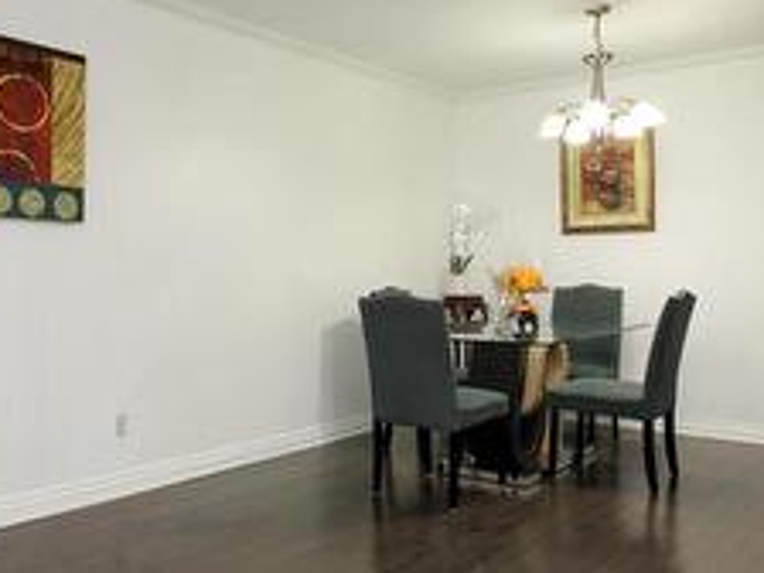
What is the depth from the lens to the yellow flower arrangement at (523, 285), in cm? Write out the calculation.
Edges: (500, 288), (549, 288)
True size parallel to the image plane ≈ 27.3 cm
Size in the image = 549 - 500 = 49 px
Focal length ≈ 830 px
Distance = focal length * true size / size in the image = 830 * 27.3 / 49 = 462.4 cm
